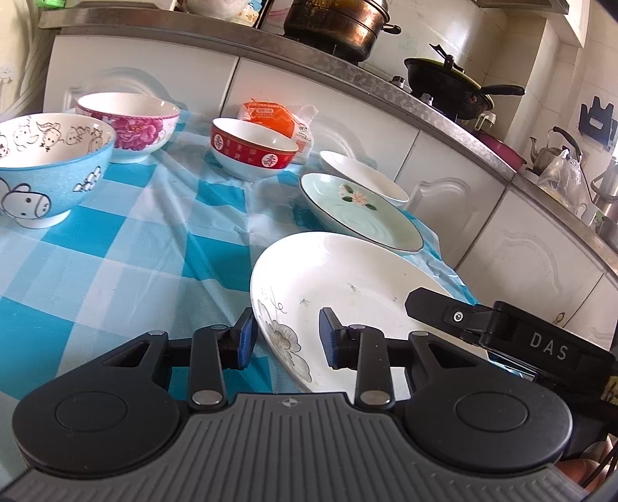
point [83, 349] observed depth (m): 0.104
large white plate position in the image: [347, 278]
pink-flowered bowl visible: yes
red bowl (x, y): [251, 155]
